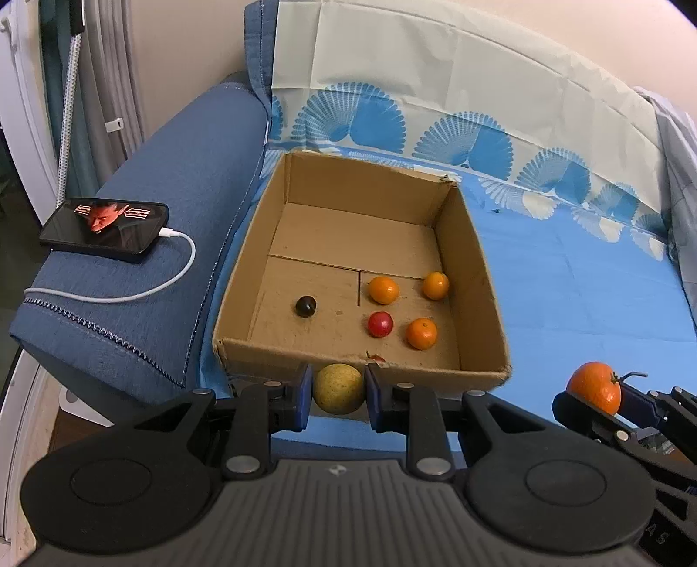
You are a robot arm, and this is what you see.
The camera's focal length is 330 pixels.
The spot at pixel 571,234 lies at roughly 25.9 inches from the camera.
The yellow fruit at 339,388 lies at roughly 5.1 inches from the camera.
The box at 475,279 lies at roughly 15.0 inches from the camera.
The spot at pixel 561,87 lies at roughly 21.9 inches from the camera.
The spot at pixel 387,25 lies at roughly 20.3 inches from the camera.
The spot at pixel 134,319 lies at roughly 9.8 inches from the camera.
